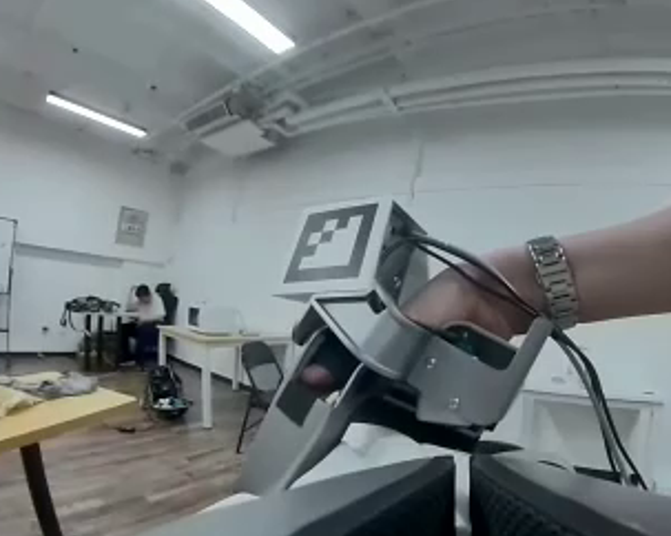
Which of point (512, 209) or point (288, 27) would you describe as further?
point (288, 27)

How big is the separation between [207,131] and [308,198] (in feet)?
5.086

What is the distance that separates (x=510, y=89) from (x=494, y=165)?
2.179ft

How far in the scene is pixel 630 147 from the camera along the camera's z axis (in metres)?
1.826

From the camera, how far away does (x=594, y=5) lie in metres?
1.557

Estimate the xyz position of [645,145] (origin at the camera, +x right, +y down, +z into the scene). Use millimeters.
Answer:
(2238, -1036, 1745)

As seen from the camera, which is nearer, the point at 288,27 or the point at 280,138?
the point at 288,27

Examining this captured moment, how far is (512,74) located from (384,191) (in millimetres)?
1572

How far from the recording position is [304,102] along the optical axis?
342.7 cm

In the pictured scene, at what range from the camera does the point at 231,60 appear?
10.852 feet

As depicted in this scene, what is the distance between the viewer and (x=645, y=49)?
167.5 centimetres

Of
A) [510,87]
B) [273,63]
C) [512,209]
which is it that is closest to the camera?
[510,87]

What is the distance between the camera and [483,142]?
2.639m

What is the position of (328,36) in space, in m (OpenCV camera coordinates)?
(-0.149, -1.705, 2.331)

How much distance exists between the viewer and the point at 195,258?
525.3 centimetres

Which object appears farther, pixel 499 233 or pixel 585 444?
pixel 499 233

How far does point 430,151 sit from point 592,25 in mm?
1834

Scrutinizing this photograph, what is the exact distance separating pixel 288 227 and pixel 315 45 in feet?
6.474

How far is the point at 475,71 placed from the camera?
7.001ft

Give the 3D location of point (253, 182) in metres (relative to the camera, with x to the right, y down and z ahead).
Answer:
(-1.089, -1.102, 4.563)

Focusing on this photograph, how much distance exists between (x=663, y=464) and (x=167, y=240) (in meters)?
7.013

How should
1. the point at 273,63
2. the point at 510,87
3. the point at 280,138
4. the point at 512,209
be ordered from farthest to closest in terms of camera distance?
1. the point at 280,138
2. the point at 273,63
3. the point at 512,209
4. the point at 510,87

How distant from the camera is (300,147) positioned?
410.7 cm
